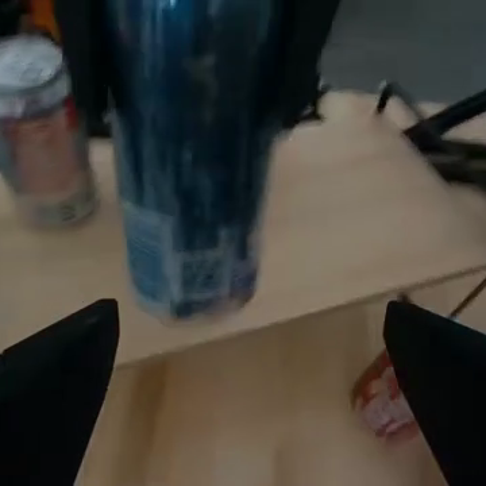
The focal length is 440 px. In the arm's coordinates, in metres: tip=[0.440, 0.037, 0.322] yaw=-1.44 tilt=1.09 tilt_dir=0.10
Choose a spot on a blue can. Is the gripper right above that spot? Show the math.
Blue can: pixel (184, 149)
Going straight down, the gripper lands: below the picture
Gap right in the picture: about -0.019 m
Gap up in the picture: about 0.039 m
Picture right, in the arm's axes = (cos(yaw), sin(yaw)) = (cos(-1.44), sin(-1.44)) = (0.130, -0.991)
Picture up, in the arm's axes = (-sin(yaw), cos(yaw)) = (0.991, 0.130)
Move = gap right * picture right + gap up * picture up = -0.019 * (0.130, -0.991) + 0.039 * (0.991, 0.130) = (0.036, 0.024) m
New position = tip + move = (0.440, 0.037) + (0.036, 0.024) = (0.476, 0.061) m
Distance to move = sqrt(0.036^2 + 0.024^2) = 0.043 m
Lined up (within 0.02 m)? 0.043 >= 0.02, so no
